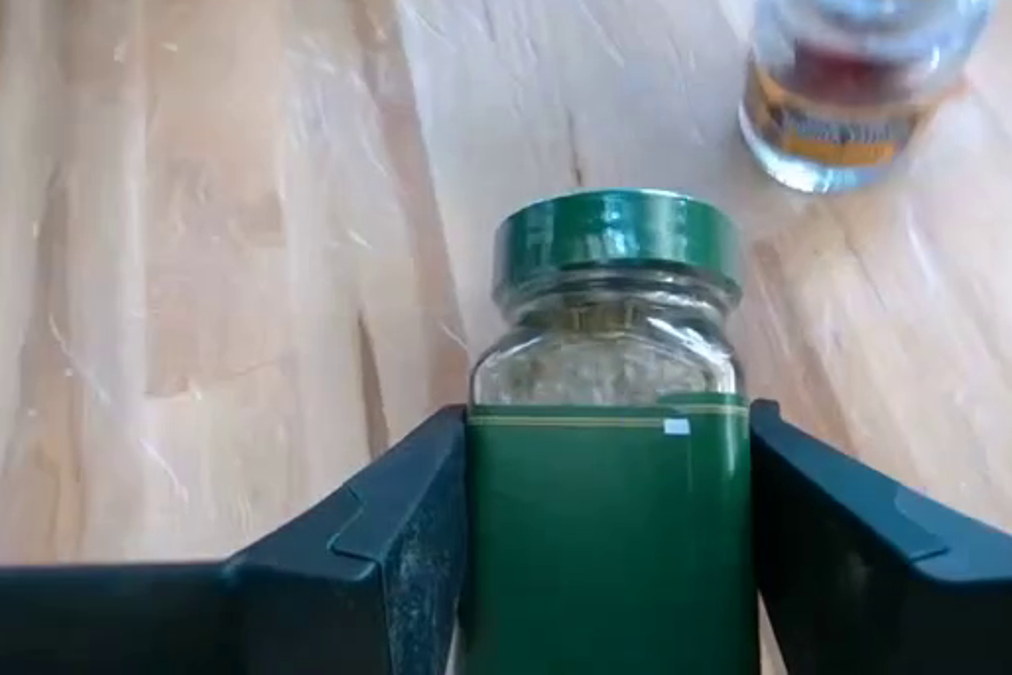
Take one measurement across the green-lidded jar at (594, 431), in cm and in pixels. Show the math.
Actual span ~ 4.0 cm
Endpoints: (467, 431), (749, 431)
Span in pixels = 749 - 467 = 282 px
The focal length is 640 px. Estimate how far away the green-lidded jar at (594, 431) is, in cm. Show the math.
Depth = focal length * actual span / span in pixels = 640 * 4.0 / 282 = 9.1 cm
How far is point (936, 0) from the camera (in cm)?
10.3
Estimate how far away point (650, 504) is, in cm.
8.4
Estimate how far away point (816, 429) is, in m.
0.131
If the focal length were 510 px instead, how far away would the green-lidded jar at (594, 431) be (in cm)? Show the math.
Depth = focal length * actual span / span in pixels = 510 * 4.0 / 282 = 7.2 cm
